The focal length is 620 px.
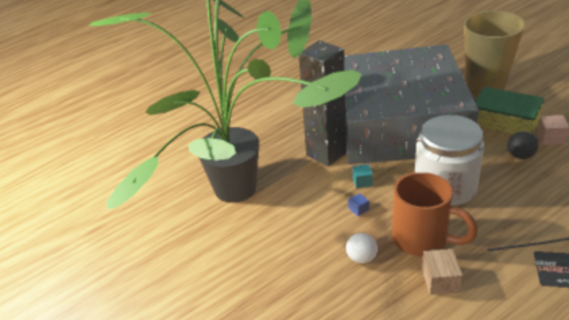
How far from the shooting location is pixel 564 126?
944 millimetres

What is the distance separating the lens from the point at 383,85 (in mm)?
974

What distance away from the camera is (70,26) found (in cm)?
143.4

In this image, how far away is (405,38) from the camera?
4.055ft

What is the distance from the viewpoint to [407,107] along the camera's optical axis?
92.6 centimetres

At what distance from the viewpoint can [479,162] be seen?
2.772 feet

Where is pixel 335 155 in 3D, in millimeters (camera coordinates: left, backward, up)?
(-75, -963, 6)

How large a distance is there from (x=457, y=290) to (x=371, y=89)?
1.110ft

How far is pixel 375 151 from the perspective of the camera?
0.948 meters

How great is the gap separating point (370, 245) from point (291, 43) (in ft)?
0.885

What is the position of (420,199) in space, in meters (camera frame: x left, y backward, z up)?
(-0.174, -0.838, -0.051)

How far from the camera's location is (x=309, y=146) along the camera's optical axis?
3.174ft

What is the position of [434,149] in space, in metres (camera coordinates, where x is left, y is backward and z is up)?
(-0.189, -0.826, 0.013)

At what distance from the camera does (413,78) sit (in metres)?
0.981
